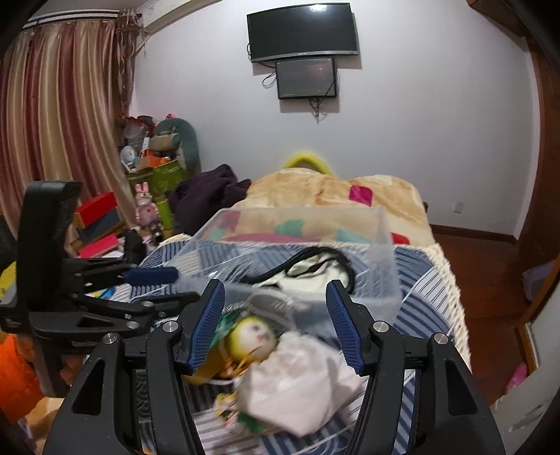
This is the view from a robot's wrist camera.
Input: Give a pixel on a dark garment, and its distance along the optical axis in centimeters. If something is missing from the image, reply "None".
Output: [207, 196], 72.9 cm
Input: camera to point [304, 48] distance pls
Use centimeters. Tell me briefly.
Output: Depth: 98.8 cm.
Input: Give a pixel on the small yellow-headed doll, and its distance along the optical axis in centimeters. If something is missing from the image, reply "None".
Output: [250, 338], 16.8 cm
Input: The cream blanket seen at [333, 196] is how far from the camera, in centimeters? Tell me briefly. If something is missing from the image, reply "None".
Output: 69.4 cm or so.
